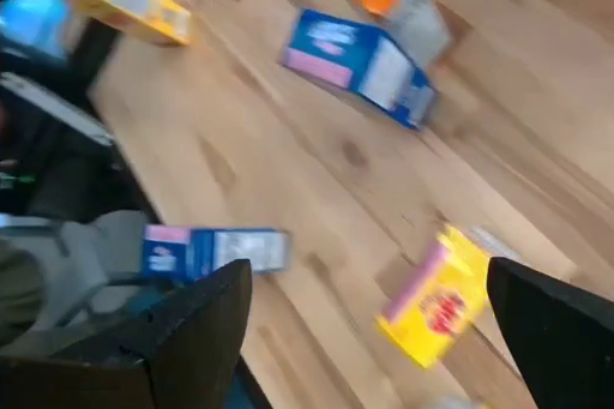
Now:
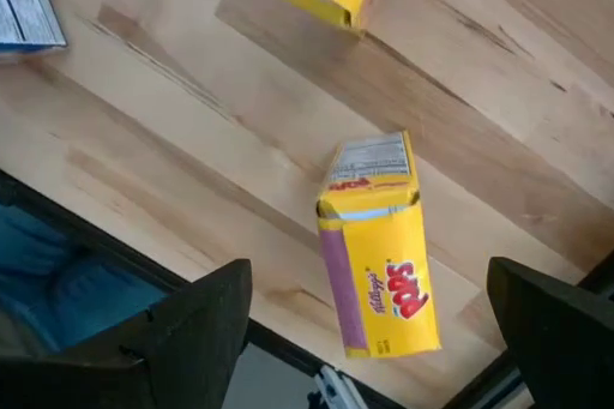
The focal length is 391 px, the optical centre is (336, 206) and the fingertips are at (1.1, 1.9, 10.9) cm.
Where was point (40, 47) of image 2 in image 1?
[272, 271]
